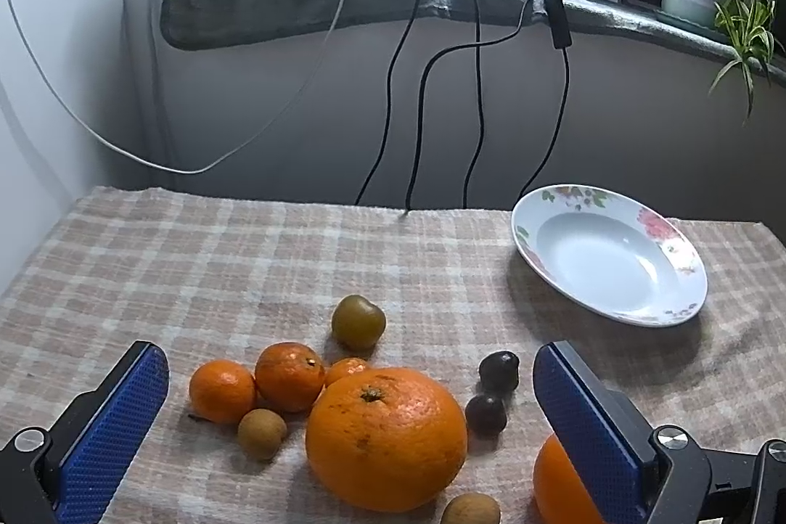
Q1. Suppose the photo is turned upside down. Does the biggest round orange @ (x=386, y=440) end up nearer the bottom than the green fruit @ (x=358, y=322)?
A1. No.

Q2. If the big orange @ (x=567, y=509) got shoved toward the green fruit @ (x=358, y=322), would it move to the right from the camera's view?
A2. No.

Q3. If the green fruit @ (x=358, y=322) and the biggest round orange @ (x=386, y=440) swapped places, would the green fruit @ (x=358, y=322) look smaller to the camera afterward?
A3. No.

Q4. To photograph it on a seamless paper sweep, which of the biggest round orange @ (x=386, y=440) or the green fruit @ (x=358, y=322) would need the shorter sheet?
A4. The green fruit.

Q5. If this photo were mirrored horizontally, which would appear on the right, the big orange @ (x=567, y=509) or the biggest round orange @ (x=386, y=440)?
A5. The biggest round orange.

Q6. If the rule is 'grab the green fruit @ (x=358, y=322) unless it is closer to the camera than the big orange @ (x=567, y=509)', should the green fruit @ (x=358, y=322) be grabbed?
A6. Yes.

